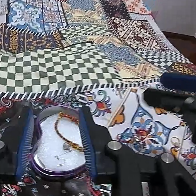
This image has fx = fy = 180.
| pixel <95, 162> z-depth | 7.7 cm |
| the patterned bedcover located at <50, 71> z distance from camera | 31.6 cm |
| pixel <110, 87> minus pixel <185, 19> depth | -159.3 cm |
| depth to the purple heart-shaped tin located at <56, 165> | 20.5 cm |
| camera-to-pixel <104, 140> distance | 9.1 cm |
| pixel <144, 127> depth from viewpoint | 30.8 cm |
